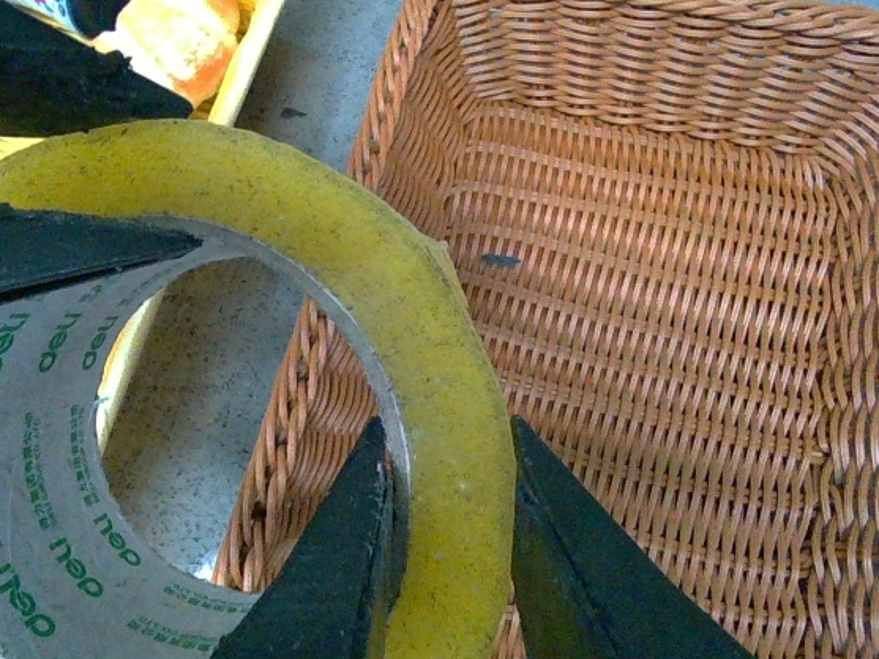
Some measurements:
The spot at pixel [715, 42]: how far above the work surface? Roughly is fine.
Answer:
It's 0.05 m up.
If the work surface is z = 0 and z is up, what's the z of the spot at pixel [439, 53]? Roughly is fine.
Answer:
It's 0.05 m up.
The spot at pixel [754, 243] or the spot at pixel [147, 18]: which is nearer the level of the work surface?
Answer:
It's the spot at pixel [754, 243].
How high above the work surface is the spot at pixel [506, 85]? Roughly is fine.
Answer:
Its height is 0.02 m.
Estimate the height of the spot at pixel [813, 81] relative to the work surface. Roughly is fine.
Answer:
It's 0.05 m up.
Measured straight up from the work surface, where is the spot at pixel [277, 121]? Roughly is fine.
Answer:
Its height is 0.00 m.
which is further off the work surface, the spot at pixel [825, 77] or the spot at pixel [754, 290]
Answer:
The spot at pixel [825, 77] is higher.
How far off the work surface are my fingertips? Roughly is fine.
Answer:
The drop is 0.17 m.
